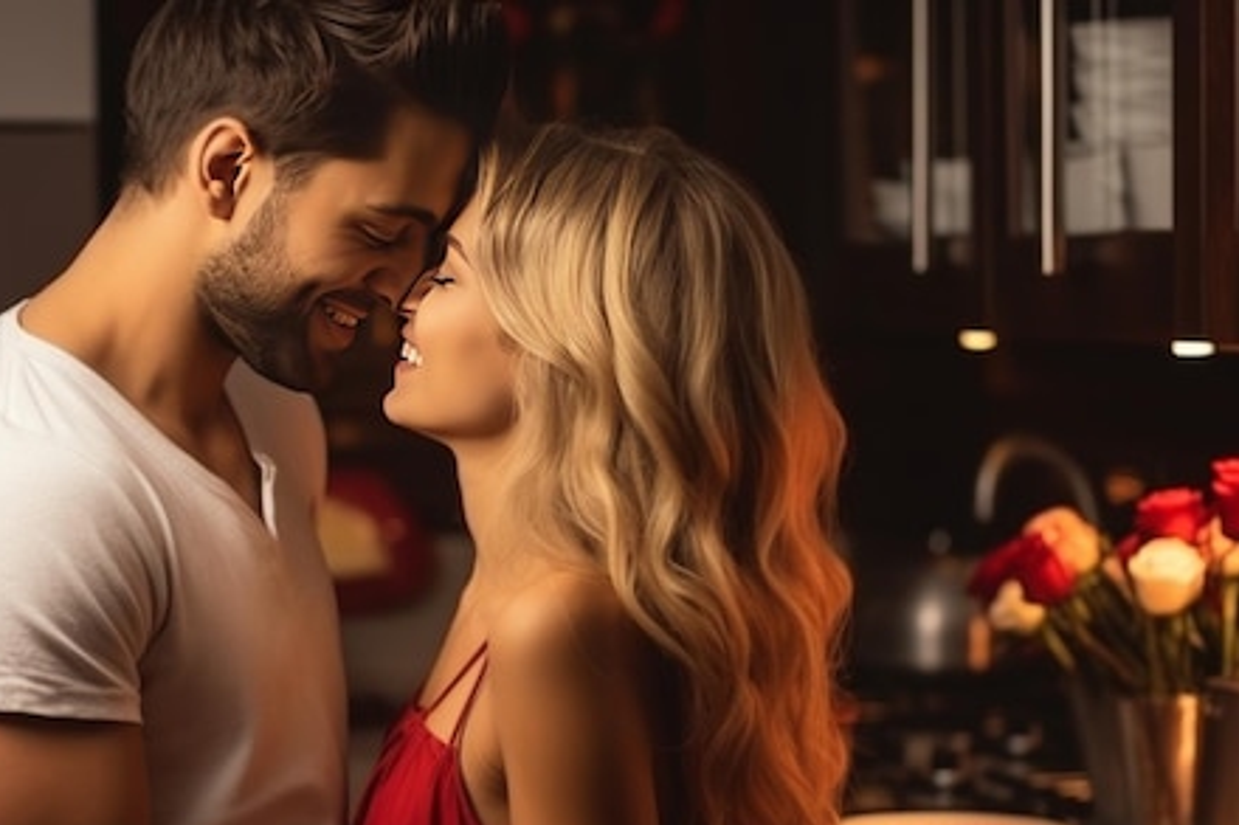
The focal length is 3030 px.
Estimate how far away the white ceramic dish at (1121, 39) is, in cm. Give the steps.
Endpoints: (1070, 39), (1171, 38)
Actual size ≈ 8.4 cm
Apparent size = √((1171 − 1070)² + (39 − 38)²) = 101 px
Depth = focal length × actual size ÷ apparent size = 3030 × 8.4 ÷ 101 = 252.0 cm
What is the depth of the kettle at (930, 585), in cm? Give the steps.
Endpoints: (851, 661), (1086, 475)
Actual size ≈ 36.6 cm
Apparent size = √((1086 − 851)² + (661 − 475)²) = 300 px
Depth = focal length × actual size ÷ apparent size = 3030 × 36.6 ÷ 300 = 369.7 cm
